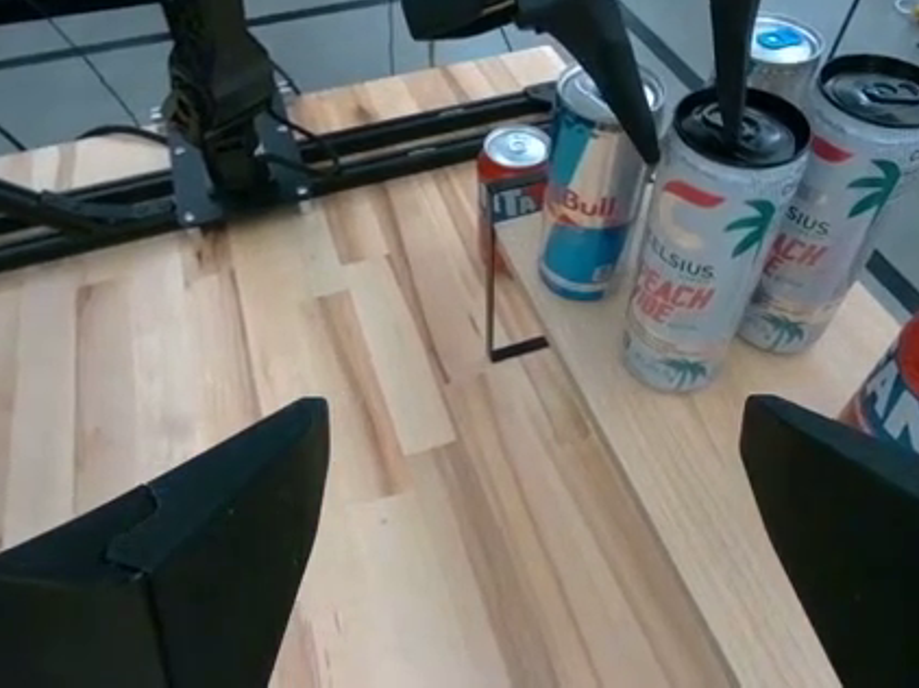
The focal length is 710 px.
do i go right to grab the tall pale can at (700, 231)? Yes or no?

Yes

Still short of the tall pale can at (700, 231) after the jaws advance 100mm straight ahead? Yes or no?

Yes

